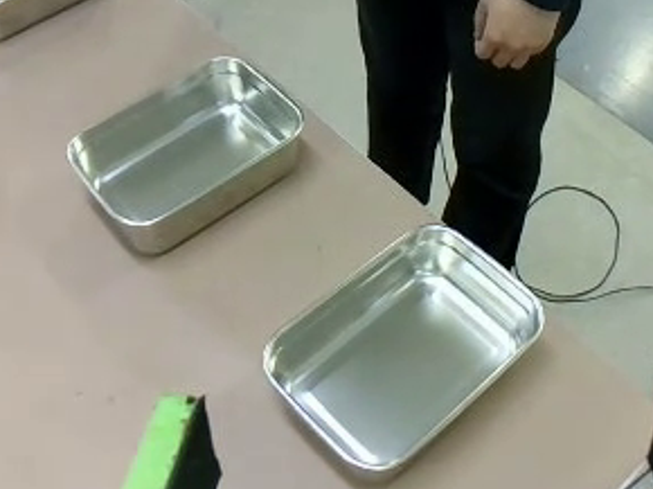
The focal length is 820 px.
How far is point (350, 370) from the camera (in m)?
0.597
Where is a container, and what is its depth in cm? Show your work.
Location: (426, 325)
Opposite edges: (310, 428), (492, 260)
Size in the image = √((492 − 310)² + (428 − 260)²) = 248 px
True size ≈ 18.5 cm
Distance from the camera = focal length × true size / size in the image = 820 × 18.5 / 248 = 61.2 cm
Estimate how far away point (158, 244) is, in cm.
64.1
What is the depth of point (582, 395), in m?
0.595
